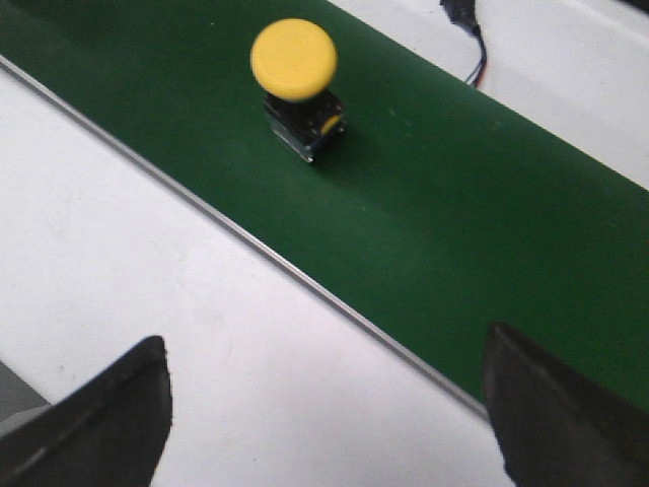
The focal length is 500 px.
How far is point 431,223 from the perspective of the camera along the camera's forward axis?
0.27 m

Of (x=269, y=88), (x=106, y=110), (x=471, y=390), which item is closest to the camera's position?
(x=269, y=88)

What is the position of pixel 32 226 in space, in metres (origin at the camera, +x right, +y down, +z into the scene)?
(-0.202, -0.003, 0.352)

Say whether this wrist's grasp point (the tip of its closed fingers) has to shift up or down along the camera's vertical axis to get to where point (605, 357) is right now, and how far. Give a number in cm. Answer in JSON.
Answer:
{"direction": "down", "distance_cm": 3.2}

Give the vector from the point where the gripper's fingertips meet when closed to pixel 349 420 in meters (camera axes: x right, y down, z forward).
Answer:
(0.015, 0.087, 0.200)

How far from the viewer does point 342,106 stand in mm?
258

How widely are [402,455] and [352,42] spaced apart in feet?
0.83

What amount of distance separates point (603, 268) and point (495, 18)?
0.21m

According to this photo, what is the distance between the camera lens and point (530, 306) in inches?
10.31

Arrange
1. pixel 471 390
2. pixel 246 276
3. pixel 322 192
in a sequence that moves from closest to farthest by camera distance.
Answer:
pixel 471 390 < pixel 322 192 < pixel 246 276

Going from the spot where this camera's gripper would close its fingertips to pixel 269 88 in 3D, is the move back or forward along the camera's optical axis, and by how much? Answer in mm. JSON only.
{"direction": "forward", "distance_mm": 102}

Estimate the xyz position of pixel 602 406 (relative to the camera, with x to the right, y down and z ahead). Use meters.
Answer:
(0.043, 0.027, 0.077)

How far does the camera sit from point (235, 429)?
319 mm

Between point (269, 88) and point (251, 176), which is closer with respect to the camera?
point (269, 88)

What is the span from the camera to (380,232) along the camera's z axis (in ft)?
0.90

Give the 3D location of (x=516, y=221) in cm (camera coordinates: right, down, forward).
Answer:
(10.6, -0.5, 27.3)

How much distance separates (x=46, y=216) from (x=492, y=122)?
11.93 inches

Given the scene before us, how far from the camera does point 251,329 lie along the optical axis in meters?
0.33

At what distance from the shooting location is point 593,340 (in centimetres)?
25.7

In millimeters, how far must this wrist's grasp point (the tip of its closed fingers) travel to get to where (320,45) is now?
150

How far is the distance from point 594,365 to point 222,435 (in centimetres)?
21.9

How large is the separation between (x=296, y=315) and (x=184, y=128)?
139mm

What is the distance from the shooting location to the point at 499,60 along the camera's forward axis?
1.219ft

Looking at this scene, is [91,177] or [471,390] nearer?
[471,390]

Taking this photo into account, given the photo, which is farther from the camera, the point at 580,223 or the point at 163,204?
the point at 163,204

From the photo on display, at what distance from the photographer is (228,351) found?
330mm

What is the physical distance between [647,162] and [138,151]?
336 mm
